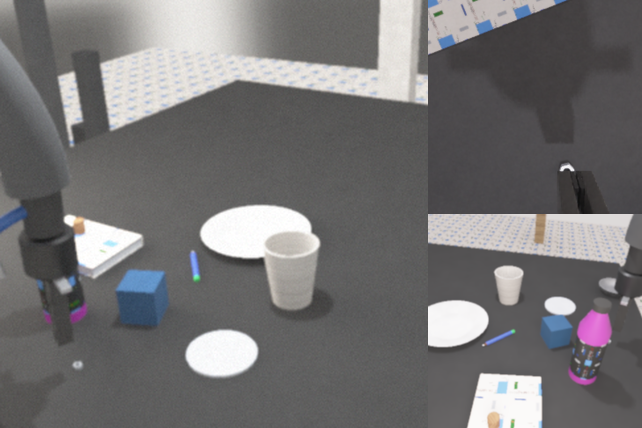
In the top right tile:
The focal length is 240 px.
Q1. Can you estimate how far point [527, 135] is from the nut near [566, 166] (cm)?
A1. My estimate is 3.7 centimetres.

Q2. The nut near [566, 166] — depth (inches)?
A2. The depth is 7.0 inches.

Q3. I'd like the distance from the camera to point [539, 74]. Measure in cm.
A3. 17.2 centimetres from the camera.

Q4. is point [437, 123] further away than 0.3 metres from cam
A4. No.

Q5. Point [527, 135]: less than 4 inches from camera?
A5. No.

